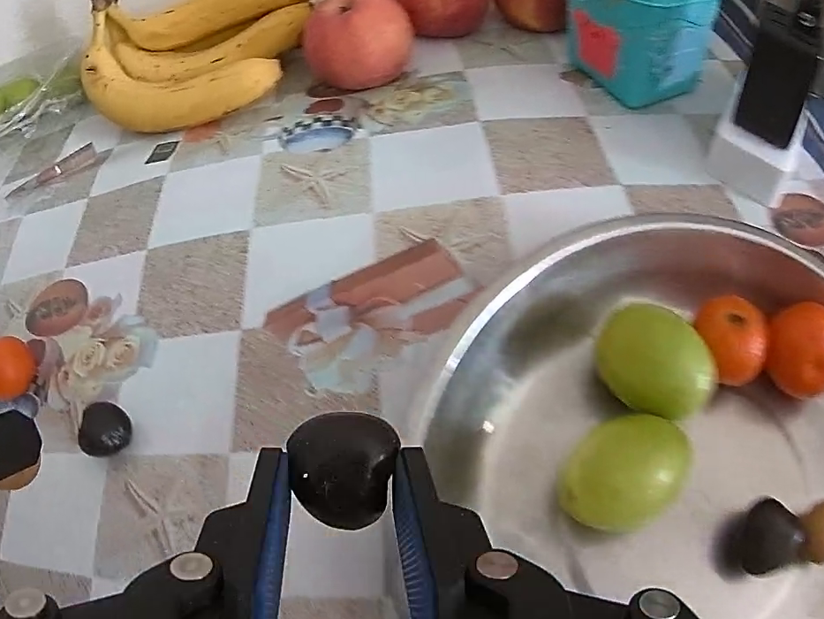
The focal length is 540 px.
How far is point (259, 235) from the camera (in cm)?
28.6
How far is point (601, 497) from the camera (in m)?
0.155
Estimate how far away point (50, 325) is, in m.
0.296
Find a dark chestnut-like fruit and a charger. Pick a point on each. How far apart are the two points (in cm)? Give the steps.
Dark chestnut-like fruit: pixel (343, 467), depth ≈ 11.5 cm
Charger: pixel (771, 98), depth ≈ 18.4 cm
Gap in the image plane ≈ 25.6 cm
Depth gap = 18.4 − 11.5 = 6.9 cm
Distance = √(gap in the image plane² + depth gap²) = √(25.6² + 6.9²) = 26.5 cm
